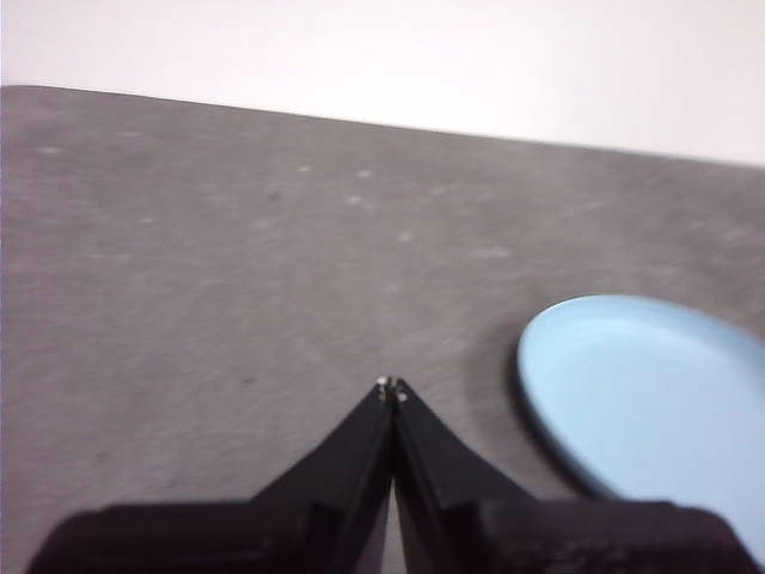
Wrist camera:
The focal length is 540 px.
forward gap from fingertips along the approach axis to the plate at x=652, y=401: 0.169 meters
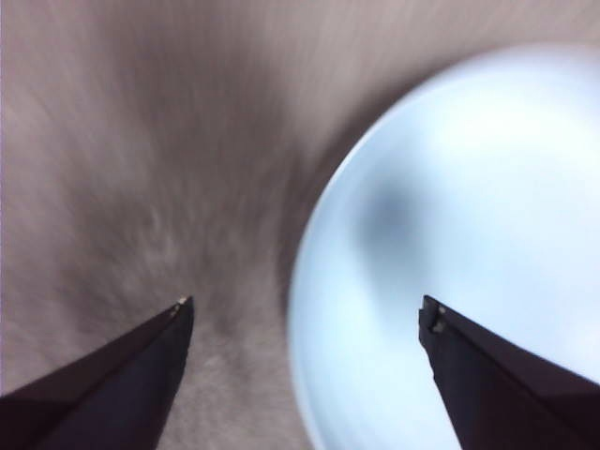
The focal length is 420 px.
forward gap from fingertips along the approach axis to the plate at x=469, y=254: 0.056 meters
